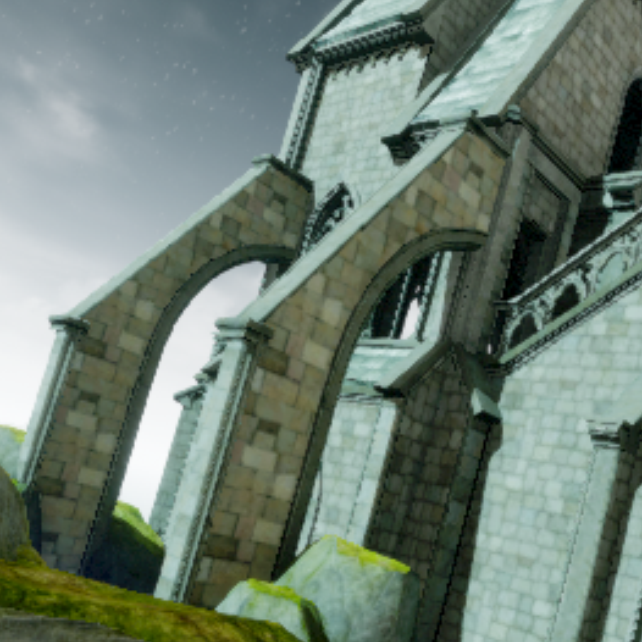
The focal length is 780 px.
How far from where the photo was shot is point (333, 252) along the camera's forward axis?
14.7m

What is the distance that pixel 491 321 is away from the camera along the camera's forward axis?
17.5 m

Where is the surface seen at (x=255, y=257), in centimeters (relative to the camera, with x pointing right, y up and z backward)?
(-157, 152, -2211)

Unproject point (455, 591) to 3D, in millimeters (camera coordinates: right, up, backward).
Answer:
(2727, -5577, -15292)

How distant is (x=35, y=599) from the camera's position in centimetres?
633

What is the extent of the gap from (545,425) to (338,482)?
4.80 meters

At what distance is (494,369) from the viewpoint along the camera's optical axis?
16657 mm

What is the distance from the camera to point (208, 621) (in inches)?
277

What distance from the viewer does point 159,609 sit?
23.4 ft

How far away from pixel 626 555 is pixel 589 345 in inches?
186

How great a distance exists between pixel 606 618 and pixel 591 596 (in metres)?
0.52

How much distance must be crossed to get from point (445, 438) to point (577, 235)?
22.7 feet

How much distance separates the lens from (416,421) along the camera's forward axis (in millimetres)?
16179

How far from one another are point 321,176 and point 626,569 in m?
14.8

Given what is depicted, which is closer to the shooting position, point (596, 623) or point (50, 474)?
point (596, 623)

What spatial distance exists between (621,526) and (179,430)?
50.2 feet

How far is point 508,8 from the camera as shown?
22550mm

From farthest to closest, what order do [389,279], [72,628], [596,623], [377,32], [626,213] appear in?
[377,32] → [626,213] → [389,279] → [596,623] → [72,628]

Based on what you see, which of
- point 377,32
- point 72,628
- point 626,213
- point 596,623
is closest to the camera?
point 72,628

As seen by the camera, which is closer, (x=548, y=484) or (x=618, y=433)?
(x=618, y=433)

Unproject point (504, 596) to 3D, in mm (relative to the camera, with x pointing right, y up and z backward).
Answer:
(3545, -5387, -14350)

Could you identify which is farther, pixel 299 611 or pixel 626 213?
pixel 626 213

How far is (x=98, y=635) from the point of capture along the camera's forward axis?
6156 millimetres
